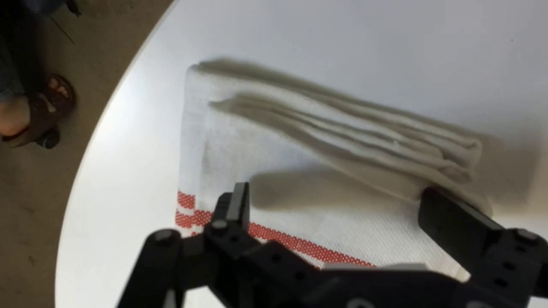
[request] Now find how far the spot at <532, 171> is from the spot at <157, 188>.
(A) 19.7 centimetres (B) 10.8 centimetres
[reply] (A)
[request] From the camera, how far is the spot at <121, 219>?
(A) 67.3 centimetres (B) 20.4 centimetres (C) 30.3 centimetres (D) 45.2 centimetres
[reply] (B)
[request] Which is the closer of the two, the spot at <481, 266> or the spot at <394, 95>?
(A) the spot at <481, 266> (B) the spot at <394, 95>
[reply] (A)
[request] Distance of the spot at <157, 188> from the lens?
(A) 12.6 centimetres (B) 18.9 centimetres (C) 8.4 centimetres
[reply] (B)
[request] camera to the spot at <232, 155> longer than camera to the spot at <345, 25>?
(A) Yes (B) No
[reply] (A)
